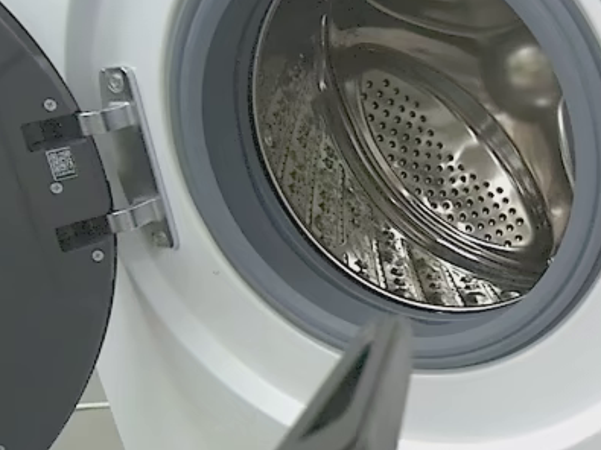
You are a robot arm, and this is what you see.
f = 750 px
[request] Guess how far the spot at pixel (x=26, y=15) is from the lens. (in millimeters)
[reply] 632 mm
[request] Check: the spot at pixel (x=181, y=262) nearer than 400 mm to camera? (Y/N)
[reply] N
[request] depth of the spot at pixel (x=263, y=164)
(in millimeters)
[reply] 672 mm
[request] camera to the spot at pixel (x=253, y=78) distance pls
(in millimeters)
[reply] 637 mm
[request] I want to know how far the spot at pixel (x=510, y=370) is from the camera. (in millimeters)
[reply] 532 mm
